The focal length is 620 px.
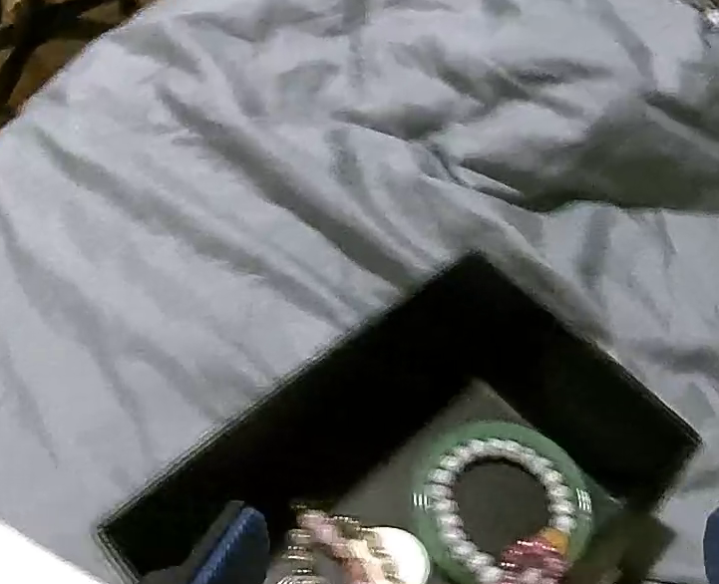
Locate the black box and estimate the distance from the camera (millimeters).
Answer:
[397, 328], 225 millimeters

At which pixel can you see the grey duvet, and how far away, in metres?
(347, 109), 0.340 metres

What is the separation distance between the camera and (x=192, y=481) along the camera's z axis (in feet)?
0.591

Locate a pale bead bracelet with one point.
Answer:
(497, 462)

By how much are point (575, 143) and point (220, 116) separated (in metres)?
0.190

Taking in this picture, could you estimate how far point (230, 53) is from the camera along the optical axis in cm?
33.9

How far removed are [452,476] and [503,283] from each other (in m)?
0.081

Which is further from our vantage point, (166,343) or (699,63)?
(699,63)

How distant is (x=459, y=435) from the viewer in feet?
0.836

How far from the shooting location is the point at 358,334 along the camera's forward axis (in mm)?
209

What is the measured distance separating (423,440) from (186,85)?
232 millimetres

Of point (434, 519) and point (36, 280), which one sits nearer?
point (434, 519)

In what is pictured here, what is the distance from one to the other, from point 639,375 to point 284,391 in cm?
17.6

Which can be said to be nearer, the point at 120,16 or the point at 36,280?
the point at 36,280

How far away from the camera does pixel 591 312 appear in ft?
0.888

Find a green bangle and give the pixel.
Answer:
[574,477]

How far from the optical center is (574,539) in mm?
223

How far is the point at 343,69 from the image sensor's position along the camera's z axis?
0.355m

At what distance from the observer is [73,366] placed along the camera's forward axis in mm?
251

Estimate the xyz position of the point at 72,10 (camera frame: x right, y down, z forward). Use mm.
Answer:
(-772, -724, 1348)

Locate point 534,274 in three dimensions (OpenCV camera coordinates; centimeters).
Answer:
(8.1, -0.9, 27.9)
